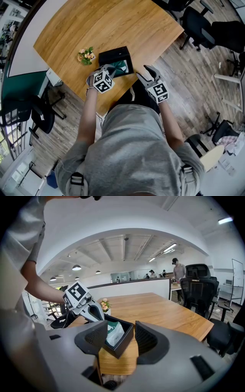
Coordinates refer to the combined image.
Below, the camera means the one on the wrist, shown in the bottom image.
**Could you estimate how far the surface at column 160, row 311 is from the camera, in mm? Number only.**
420

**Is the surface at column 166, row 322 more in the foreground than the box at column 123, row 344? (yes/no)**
no

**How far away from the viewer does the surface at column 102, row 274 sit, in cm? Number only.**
589.2

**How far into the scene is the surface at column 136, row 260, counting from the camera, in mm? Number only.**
5655

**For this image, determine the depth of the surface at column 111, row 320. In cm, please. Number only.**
29.9

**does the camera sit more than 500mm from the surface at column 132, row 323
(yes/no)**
no

